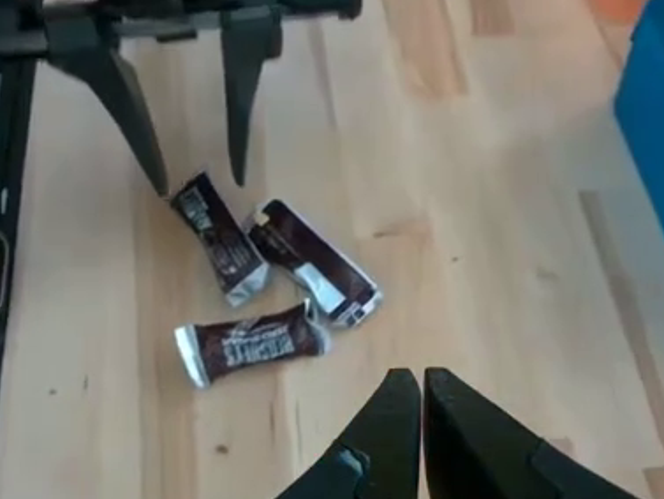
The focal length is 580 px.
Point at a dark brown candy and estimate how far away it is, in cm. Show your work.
Position in the image: (222, 348)
Endpoints: (184, 359), (317, 322)
Span in pixels = √((317 − 184)² + (359 − 322)²) = 138 px
True span ≈ 6.6 cm
Depth = focal length × true span / span in pixels = 580 × 6.6 / 138 = 27.7 cm
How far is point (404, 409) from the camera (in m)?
0.09
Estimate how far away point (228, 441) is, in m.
0.27
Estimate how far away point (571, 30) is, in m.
0.38
